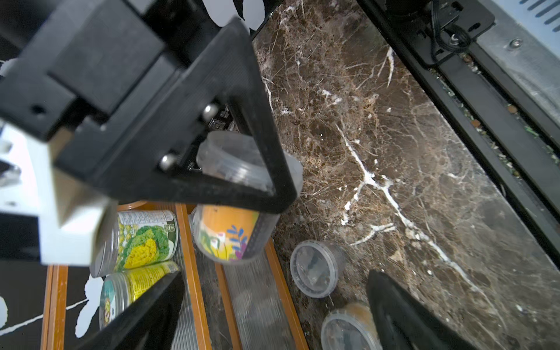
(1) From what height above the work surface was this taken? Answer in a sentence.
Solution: The camera is 318 mm above the work surface.
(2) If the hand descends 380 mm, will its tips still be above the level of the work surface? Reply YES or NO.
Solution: NO
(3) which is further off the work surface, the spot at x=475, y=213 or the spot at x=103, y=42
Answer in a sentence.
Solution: Of the spot at x=475, y=213 and the spot at x=103, y=42, the spot at x=103, y=42 is higher.
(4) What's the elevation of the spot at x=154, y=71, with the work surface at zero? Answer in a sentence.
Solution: Relative to the work surface, the height of the spot at x=154, y=71 is 300 mm.
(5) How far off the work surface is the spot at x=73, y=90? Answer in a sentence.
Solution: The spot at x=73, y=90 is 314 mm above the work surface.
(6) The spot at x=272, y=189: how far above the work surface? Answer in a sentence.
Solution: The spot at x=272, y=189 is 242 mm above the work surface.
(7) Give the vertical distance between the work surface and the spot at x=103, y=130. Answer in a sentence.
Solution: Measured up from the work surface, the spot at x=103, y=130 is at 307 mm.
